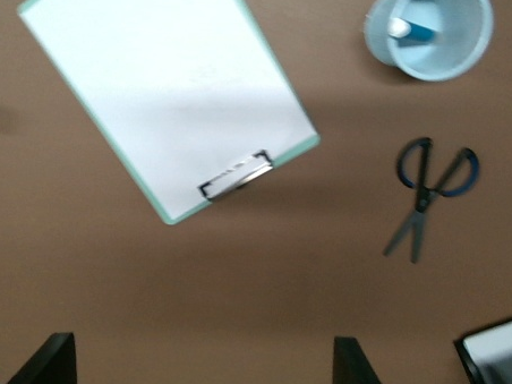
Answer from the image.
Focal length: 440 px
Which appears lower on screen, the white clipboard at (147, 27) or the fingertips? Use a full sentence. The fingertips are lower in the shot.
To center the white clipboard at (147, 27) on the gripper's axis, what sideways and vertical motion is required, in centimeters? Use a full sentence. To line the gripper up with the white clipboard at (147, 27) in its own frame, it should move 8.7 cm left and 20.1 cm up.
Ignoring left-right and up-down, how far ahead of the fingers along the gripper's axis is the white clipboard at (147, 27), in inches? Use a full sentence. The forward offset of the white clipboard at (147, 27) from the gripper's fingertips along the gripper's pointing direction is 14.0 in.
